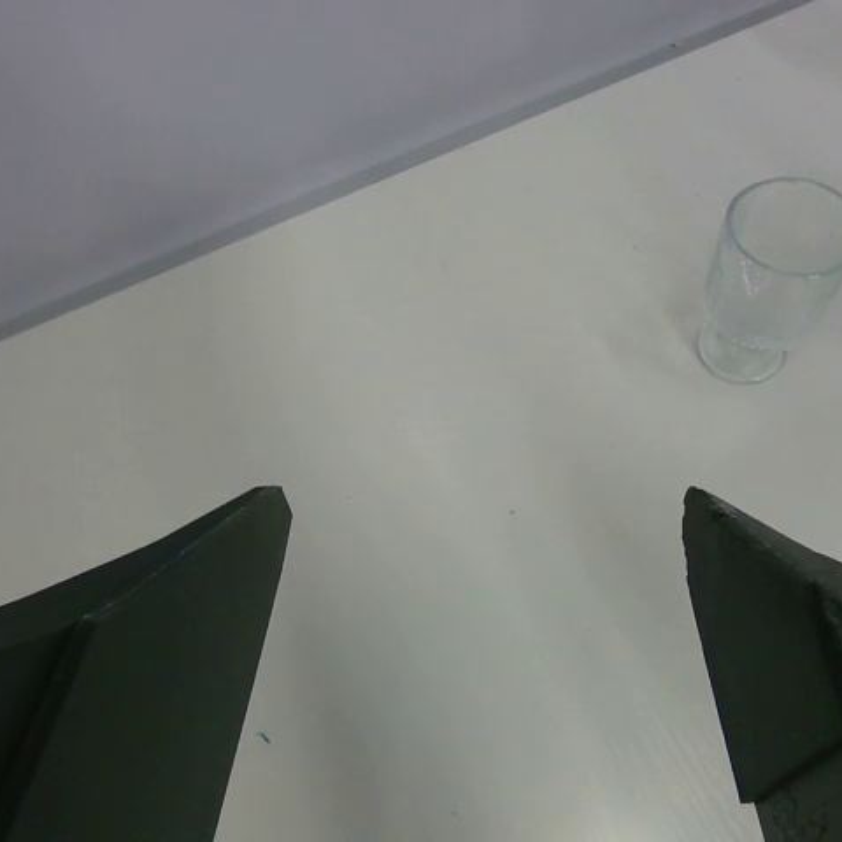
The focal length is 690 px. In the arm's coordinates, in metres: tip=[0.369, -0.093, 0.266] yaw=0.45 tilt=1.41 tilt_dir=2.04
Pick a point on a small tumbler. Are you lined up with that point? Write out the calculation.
Small tumbler: at (793, 235)
Spot straight below the gripper: (529, 696)
Gap right in the image ≈ 0.158 m
Gap up in the image ≈ 0.224 m
Image right, in the arm's axes = (cos(yaw), sin(yaw)) = (cos(0.45), sin(0.45)) = (0.900, 0.435)
Image up, in the arm's axes = (-sin(yaw), cos(yaw)) = (-0.435, 0.900)
Move = gap right × image right + gap up × image up = 0.158 × (0.900, 0.435) + 0.224 × (-0.435, 0.900) = (0.045, 0.270) m
Goal = tip + move = (0.369, -0.093) + (0.045, 0.270) = (0.414, 0.177) m
Length of the move = √(0.045² + 0.270²) = 0.274 m
Lined up (within 0.02 m)? 0.274 ≥ 0.02, so no
